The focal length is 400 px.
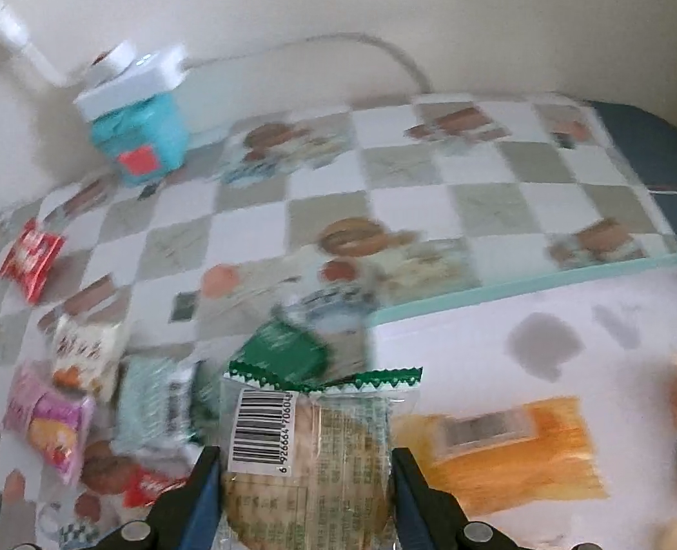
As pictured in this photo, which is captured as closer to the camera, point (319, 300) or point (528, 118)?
point (319, 300)

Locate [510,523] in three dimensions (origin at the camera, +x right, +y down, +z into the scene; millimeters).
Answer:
(98, 128, 168)

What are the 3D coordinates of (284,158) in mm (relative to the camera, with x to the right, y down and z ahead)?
(-50, -114, 372)

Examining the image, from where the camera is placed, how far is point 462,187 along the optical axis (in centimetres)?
32.1

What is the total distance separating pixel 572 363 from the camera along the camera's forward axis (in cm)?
21.9

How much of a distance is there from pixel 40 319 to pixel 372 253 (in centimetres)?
31.0

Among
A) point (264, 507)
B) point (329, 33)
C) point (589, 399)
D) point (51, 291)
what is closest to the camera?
point (264, 507)

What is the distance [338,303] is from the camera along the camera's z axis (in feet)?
0.87

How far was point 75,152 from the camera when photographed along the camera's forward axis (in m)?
0.41

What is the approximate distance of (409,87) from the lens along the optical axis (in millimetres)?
416

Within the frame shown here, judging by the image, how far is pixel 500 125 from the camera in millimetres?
369

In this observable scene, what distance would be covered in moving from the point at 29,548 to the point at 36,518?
24.0 centimetres

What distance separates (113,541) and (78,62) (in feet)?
1.51

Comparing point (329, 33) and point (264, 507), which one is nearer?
point (264, 507)

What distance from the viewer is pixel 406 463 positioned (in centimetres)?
9.8

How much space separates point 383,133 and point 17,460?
446 millimetres

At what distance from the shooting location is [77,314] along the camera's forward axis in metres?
0.29

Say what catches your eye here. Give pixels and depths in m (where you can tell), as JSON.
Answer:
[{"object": "orange packet", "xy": [506, 458], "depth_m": 0.153}, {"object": "red packet", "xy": [31, 258], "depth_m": 0.304}, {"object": "teal-rimmed white tray", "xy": [519, 291], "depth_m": 0.231}, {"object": "white power strip", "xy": [131, 84], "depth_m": 0.304}, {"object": "clear green-edged round cracker packet", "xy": [307, 491]}]
